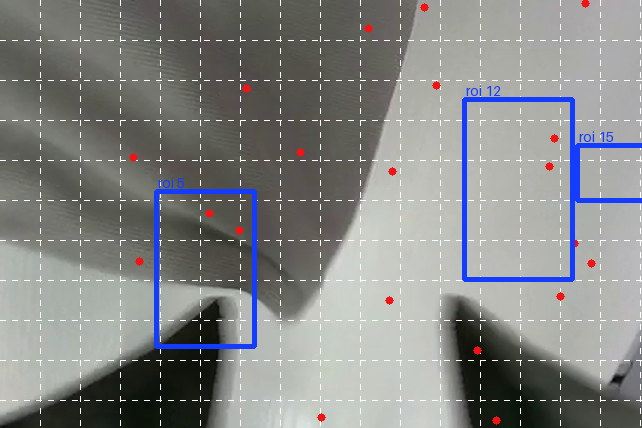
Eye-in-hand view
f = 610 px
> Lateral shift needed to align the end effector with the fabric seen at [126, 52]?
0.069 m left
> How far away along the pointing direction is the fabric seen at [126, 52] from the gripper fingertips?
0.094 m
